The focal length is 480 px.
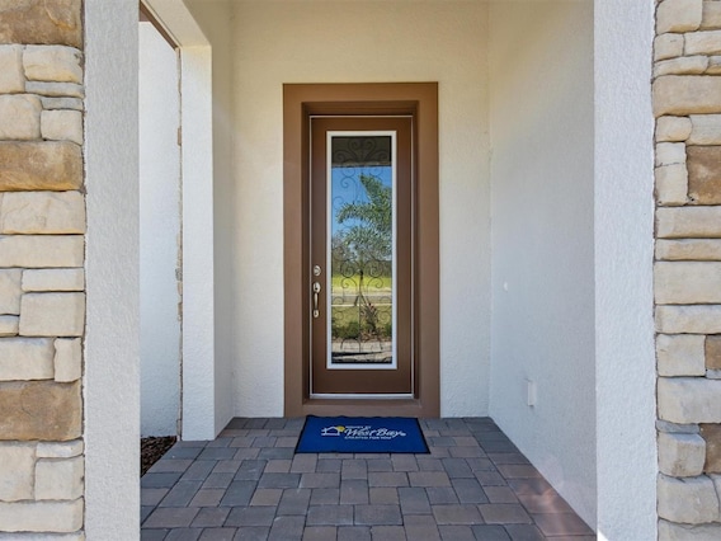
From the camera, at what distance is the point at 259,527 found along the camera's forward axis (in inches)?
83.3

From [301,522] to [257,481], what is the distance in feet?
1.66

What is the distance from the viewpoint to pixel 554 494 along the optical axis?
2427 mm

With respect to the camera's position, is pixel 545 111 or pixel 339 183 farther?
pixel 339 183

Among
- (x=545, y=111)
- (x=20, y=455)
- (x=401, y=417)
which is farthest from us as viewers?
(x=401, y=417)

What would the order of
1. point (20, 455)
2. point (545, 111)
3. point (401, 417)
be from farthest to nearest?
1. point (401, 417)
2. point (545, 111)
3. point (20, 455)

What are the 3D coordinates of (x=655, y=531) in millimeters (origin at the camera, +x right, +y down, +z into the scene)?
(778, 687, 1286)

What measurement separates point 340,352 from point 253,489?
156 cm

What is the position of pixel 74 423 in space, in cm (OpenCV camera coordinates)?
(-74, 39, 124)

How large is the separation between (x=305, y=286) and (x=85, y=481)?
2.60 metres

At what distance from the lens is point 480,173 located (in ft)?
12.1

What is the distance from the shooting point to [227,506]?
7.58 feet

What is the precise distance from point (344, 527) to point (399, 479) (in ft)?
1.83

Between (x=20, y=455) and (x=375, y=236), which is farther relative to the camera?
(x=375, y=236)

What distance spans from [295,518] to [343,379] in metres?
1.73

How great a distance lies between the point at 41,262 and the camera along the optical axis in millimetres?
1237

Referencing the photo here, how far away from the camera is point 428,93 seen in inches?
144

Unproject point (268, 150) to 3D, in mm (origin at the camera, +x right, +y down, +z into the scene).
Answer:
(-699, -911, 3670)

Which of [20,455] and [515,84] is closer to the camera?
[20,455]

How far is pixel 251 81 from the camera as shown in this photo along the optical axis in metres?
3.67

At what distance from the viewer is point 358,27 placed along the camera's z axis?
144 inches

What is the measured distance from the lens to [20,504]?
1228 mm

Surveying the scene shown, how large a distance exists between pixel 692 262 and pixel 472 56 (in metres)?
2.88
